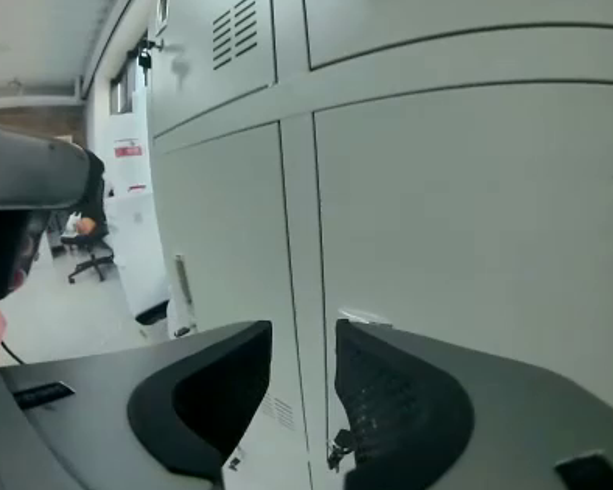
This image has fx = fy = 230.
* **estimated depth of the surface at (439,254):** 125 mm.
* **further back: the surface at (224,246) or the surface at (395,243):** The surface at (224,246).
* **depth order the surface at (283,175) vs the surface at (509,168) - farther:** The surface at (283,175).
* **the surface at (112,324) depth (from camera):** 1327 mm.
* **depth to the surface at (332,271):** 173 mm.
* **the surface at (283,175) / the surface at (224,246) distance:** 116 mm.
